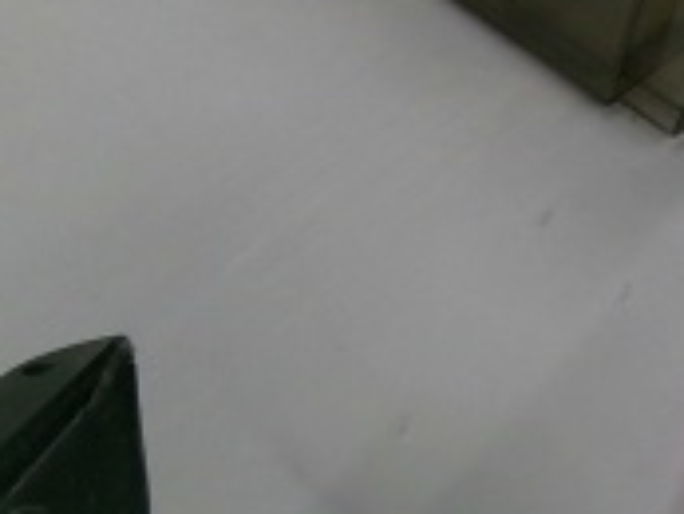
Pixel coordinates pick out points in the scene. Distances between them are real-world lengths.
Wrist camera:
distance the point at (523, 330) to the point at (57, 203): 94 mm
worktop pixel: (187, 203)
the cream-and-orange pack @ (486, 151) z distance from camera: not in this picture
